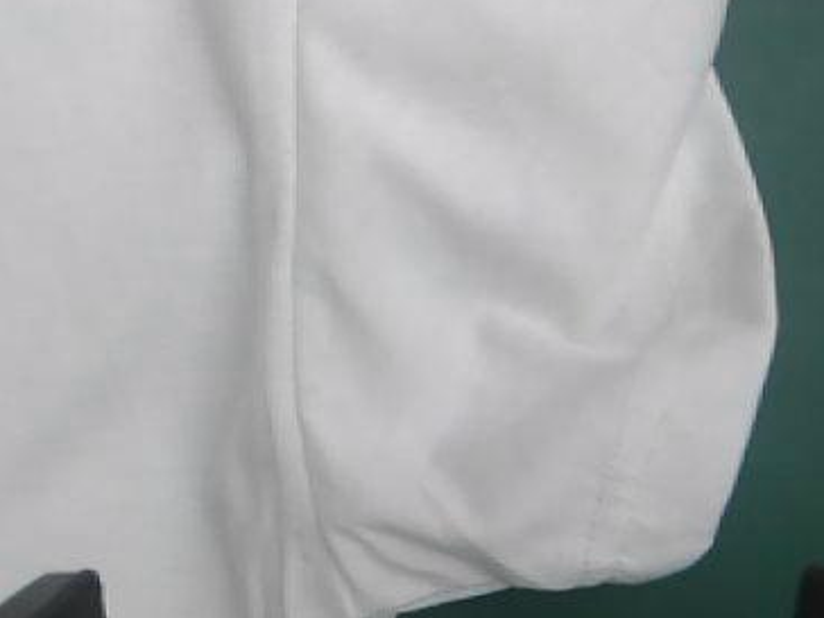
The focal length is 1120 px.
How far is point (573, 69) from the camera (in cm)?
21.9
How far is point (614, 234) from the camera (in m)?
0.23
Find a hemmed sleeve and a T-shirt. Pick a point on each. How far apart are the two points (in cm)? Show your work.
Hemmed sleeve: pixel (530, 281), depth ≈ 22.7 cm
T-shirt: pixel (263, 243), depth ≈ 22.3 cm
Offset across the image ≈ 5.4 cm
Depth offset = 22.7 - 22.3 = 0.4 cm
Distance = sqrt(offset across the image^2 + depth offset^2) = sqrt(5.4^2 + 0.4^2) = 5.4 cm
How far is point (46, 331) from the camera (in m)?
0.23
